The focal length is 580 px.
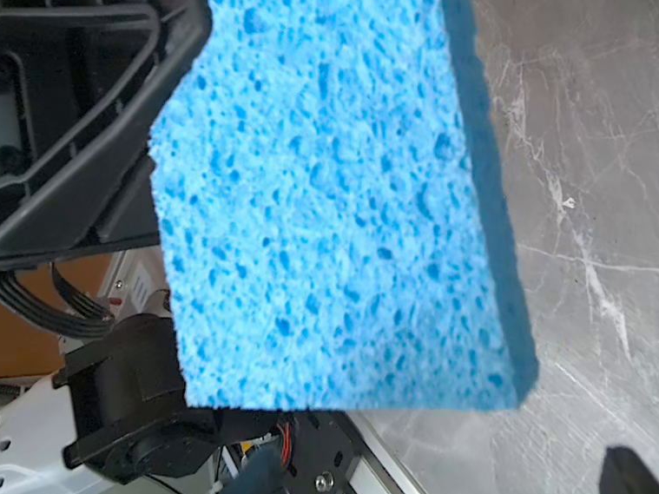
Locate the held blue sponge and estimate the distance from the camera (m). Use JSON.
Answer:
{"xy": [323, 91], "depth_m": 0.106}

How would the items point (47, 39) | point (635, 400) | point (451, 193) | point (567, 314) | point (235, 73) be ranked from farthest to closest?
point (567, 314)
point (635, 400)
point (47, 39)
point (235, 73)
point (451, 193)

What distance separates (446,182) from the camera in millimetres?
94

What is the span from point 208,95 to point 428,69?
5.1 centimetres

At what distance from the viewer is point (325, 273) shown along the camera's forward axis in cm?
11.3

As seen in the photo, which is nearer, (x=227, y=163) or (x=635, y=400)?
(x=227, y=163)

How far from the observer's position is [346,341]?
11.2 cm

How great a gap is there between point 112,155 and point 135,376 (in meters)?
0.285

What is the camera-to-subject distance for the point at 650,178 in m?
0.293

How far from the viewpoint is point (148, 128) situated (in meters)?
0.141

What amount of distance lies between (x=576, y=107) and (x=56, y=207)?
282 mm

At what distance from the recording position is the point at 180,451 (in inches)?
16.29

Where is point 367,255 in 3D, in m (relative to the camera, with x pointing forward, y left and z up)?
(0.106, -0.007, -0.001)

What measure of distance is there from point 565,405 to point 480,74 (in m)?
0.280

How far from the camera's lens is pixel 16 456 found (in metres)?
0.392

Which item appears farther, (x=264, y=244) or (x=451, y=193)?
(x=264, y=244)

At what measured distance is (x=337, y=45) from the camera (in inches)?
4.02

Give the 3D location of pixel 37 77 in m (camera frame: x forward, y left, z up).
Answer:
(0.161, 0.072, 0.042)
